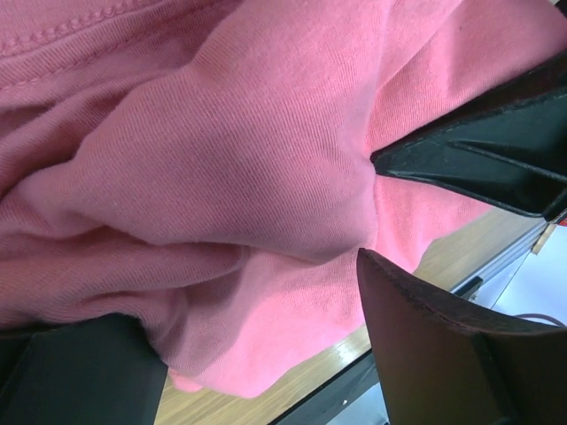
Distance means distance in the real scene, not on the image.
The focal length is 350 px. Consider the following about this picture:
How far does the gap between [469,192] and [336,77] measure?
98mm

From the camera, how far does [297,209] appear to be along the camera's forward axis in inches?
4.15

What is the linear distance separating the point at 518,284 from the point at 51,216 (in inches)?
34.33

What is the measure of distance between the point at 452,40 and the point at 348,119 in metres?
0.058

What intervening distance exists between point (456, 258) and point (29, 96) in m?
0.429

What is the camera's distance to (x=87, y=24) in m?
0.084

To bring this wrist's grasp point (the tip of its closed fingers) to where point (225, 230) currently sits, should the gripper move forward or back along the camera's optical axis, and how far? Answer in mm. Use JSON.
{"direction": "back", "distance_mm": 48}

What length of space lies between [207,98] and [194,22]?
28mm

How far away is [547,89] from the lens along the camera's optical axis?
119 mm

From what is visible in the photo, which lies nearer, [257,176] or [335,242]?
[257,176]

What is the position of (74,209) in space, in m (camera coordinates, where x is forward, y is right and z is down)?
(0.087, -0.054, -0.002)

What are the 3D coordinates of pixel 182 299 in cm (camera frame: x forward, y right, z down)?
(12.1, -3.6, 2.9)

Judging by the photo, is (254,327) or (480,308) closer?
(480,308)

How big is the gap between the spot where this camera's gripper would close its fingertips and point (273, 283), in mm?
13

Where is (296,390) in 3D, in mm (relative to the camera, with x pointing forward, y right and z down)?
(339, 10, 170)

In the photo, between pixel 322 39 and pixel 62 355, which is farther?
pixel 322 39

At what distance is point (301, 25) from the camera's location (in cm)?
8.5

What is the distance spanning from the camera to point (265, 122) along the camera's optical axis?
88mm

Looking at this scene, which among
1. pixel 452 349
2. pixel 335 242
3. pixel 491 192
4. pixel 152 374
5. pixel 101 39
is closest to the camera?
pixel 452 349

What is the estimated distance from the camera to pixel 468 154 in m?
0.148

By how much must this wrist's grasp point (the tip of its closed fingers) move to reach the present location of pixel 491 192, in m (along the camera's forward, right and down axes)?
(0.006, 0.099, -0.028)

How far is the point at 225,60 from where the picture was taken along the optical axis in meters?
0.083

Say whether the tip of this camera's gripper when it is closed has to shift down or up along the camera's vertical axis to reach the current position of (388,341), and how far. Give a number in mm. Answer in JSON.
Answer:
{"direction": "down", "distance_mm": 21}

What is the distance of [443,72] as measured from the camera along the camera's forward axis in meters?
0.130

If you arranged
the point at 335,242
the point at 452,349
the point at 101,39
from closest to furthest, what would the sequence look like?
the point at 452,349 → the point at 101,39 → the point at 335,242

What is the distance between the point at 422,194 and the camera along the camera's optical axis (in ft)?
0.574

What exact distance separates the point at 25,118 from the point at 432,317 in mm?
112
